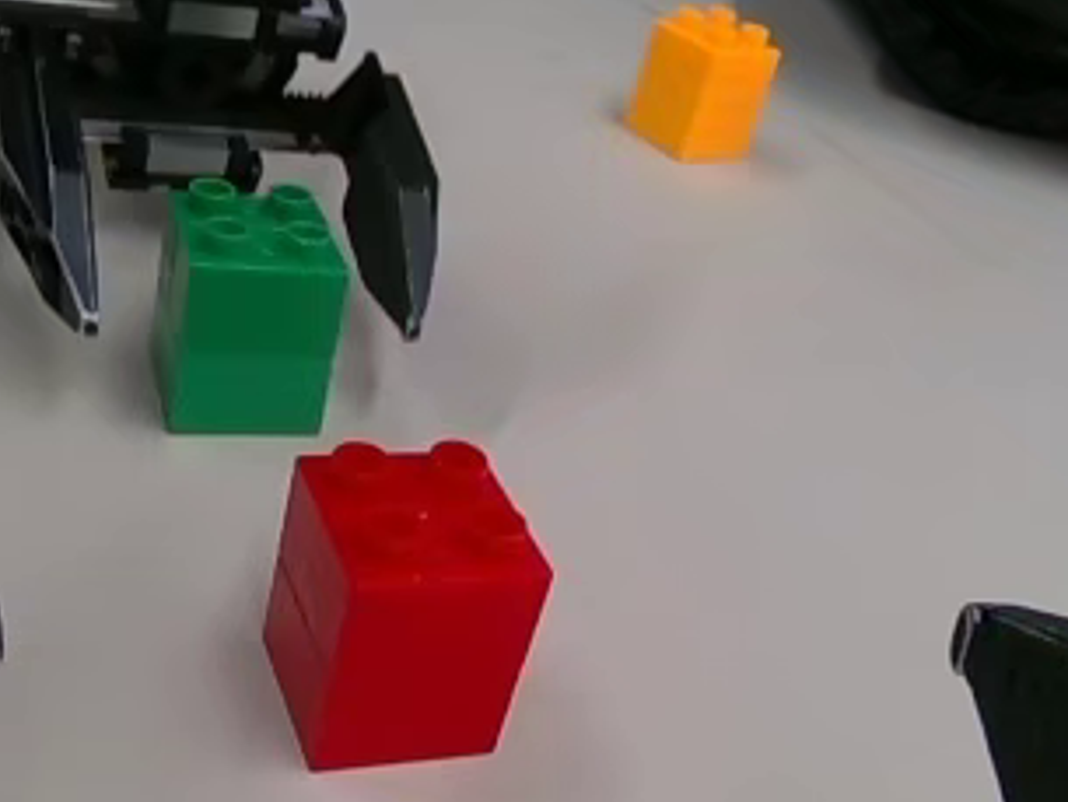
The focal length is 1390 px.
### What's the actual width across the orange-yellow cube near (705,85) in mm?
43

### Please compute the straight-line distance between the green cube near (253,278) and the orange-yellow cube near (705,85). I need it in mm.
252

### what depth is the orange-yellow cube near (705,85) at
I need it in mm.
453

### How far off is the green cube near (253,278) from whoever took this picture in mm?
261

